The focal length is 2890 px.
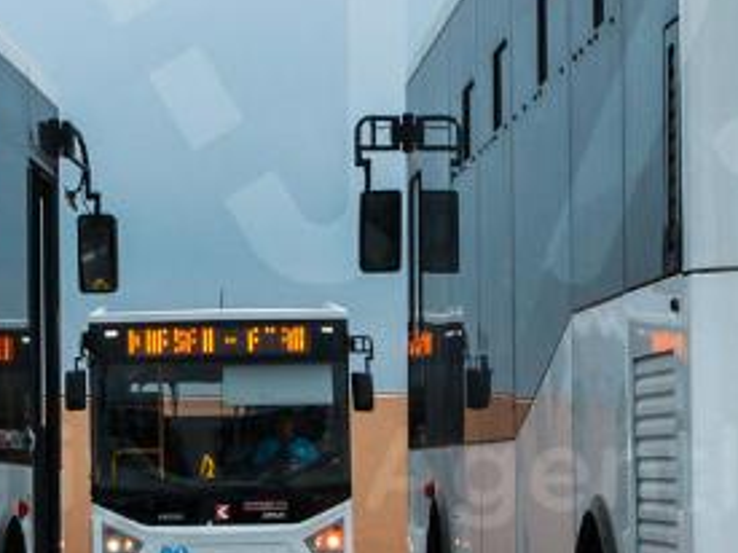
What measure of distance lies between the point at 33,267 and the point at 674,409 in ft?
29.5

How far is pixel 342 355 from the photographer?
29653 mm

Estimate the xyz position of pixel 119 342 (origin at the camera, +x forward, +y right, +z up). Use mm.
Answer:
(29547, -2561, -674)

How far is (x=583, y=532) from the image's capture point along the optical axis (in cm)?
1015

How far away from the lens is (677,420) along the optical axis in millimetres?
8344

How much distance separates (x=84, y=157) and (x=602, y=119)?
822 cm

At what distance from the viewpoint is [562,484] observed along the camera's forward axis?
10.8 metres

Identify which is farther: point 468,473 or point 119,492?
point 119,492

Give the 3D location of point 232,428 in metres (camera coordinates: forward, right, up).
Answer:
(29.55, -1.40, -1.55)

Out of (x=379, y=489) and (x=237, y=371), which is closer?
(x=237, y=371)

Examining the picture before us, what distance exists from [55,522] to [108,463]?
12329mm

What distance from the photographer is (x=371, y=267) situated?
1558 cm

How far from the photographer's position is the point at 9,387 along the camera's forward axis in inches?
611

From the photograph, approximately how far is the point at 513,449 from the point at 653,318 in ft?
11.6

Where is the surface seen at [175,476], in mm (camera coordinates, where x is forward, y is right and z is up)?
(29577, -1983, -2055)

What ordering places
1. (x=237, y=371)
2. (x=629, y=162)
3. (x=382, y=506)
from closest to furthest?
(x=629, y=162), (x=237, y=371), (x=382, y=506)

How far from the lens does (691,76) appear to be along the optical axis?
27.0 ft

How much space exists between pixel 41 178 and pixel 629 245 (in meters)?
8.34

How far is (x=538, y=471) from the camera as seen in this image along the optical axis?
11492mm

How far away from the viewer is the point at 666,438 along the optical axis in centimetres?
858

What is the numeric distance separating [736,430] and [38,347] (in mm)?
9561

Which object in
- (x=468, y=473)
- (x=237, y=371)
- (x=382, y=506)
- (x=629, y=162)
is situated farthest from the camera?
(x=382, y=506)

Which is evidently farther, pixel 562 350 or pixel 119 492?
pixel 119 492
